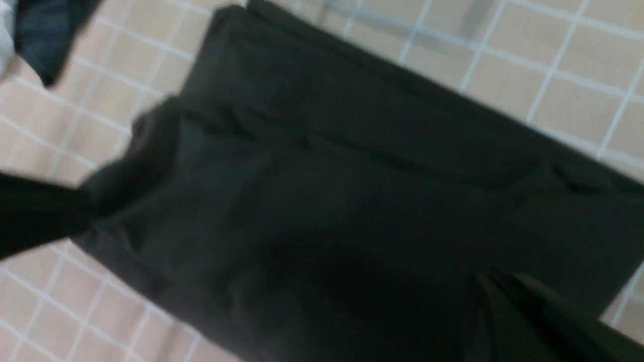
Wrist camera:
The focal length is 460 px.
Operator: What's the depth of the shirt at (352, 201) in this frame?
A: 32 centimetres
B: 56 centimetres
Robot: A
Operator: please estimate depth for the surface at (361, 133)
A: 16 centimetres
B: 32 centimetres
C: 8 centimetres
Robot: B
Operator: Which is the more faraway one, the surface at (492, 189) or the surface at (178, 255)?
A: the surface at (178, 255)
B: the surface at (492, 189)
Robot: A
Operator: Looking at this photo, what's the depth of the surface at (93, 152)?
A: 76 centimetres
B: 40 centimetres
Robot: B
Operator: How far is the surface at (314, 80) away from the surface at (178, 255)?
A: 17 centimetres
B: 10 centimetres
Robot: A
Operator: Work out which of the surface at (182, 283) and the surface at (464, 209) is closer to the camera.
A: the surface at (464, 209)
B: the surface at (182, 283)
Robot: A
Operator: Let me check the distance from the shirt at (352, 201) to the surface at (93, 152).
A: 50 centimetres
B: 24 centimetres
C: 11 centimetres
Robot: B
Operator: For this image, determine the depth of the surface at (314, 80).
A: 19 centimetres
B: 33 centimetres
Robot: B
